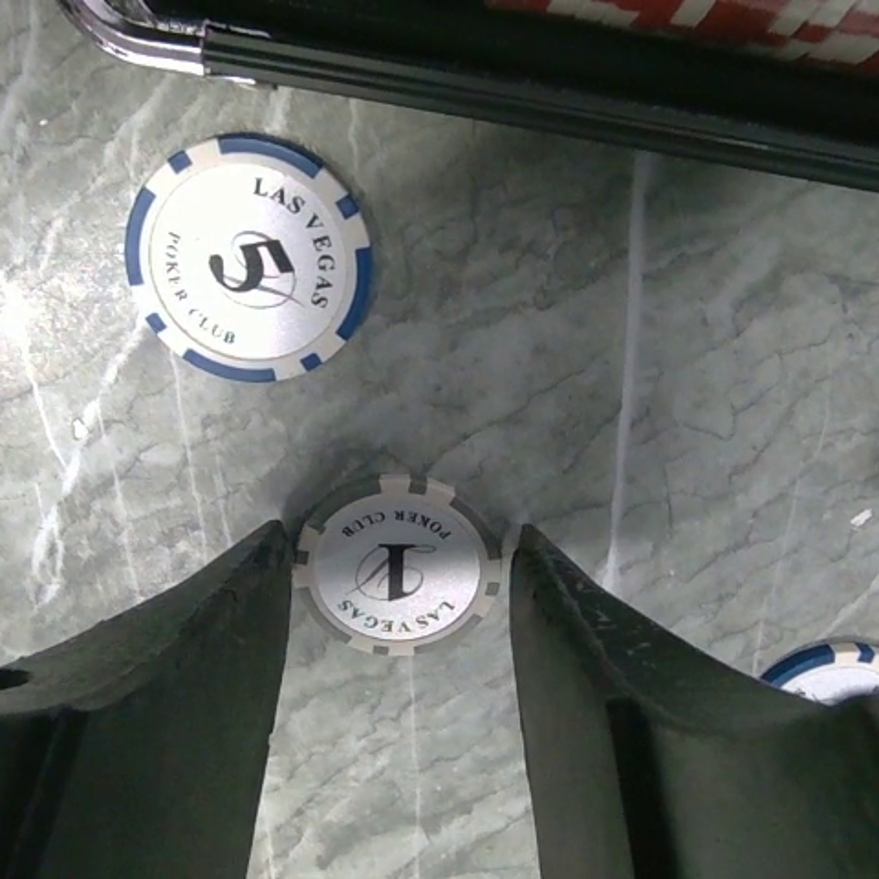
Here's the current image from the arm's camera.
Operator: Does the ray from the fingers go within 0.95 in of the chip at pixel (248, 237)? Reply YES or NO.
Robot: NO.
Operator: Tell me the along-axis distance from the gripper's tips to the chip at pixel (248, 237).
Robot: Around 25 mm to go.
